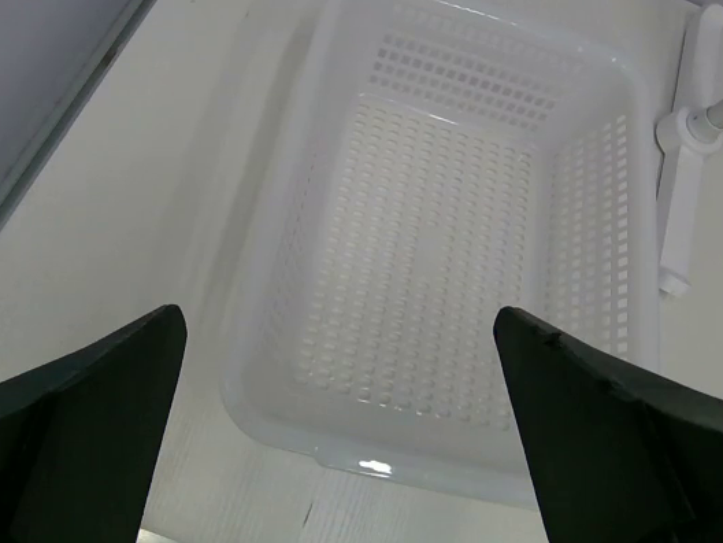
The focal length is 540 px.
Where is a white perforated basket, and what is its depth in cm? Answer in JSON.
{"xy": [463, 174], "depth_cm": 47.5}
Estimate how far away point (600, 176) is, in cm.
43.0
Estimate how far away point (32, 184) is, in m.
0.399
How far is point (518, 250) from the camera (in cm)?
46.0
